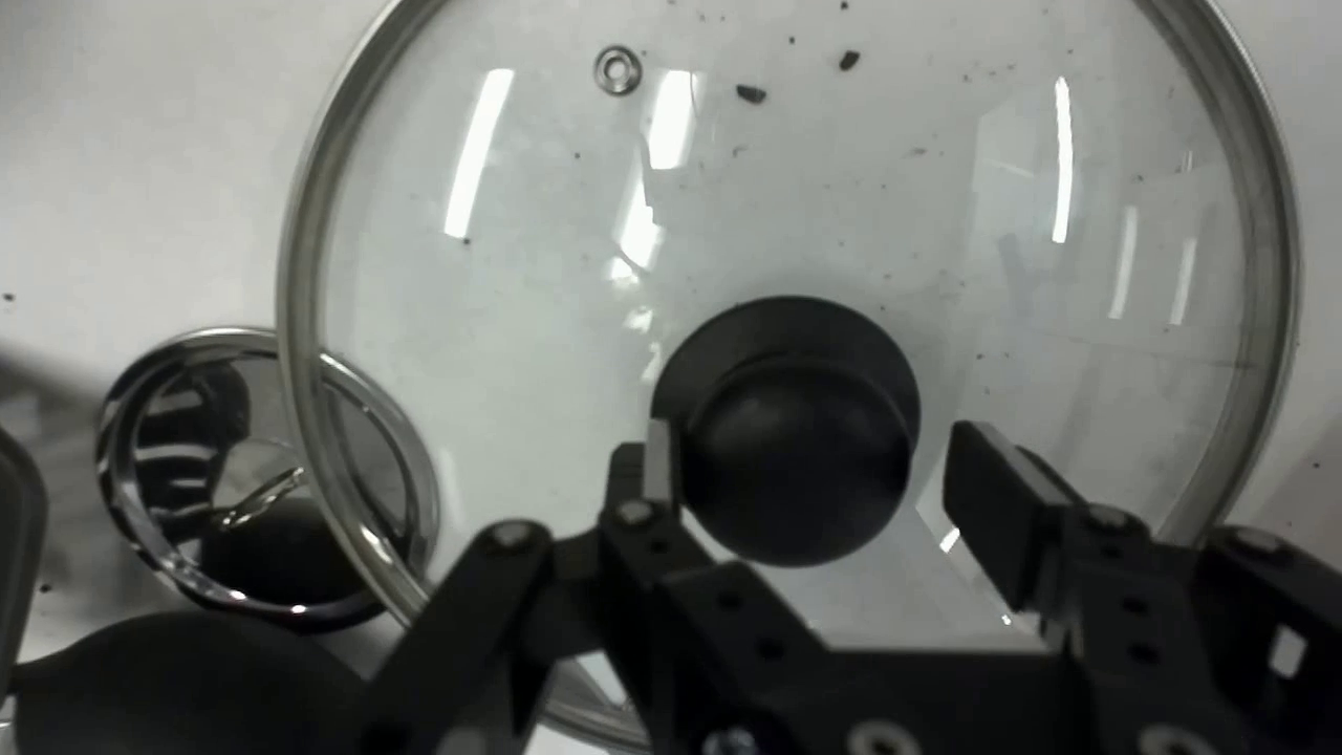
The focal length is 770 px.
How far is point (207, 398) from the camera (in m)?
0.22
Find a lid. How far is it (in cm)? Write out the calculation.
Pixel: (603, 171)
Edge pixels: (281, 323), (1292, 323)
Size in pixels = 1292 - 281 = 1011 px
Physical size: about 25.7 cm
Depth = focal length * physical size / size in pixels = 770 * 25.7 / 1011 = 19.6 cm
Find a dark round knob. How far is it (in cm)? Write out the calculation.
Pixel: (799, 444)
Edge pixels: (797, 357), (797, 565)
Size in pixels = 565 - 357 = 208 px
Physical size: about 4.6 cm
Depth = focal length * physical size / size in pixels = 770 * 4.6 / 208 = 17.0 cm
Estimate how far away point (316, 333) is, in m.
0.21
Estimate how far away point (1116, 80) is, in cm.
18.0
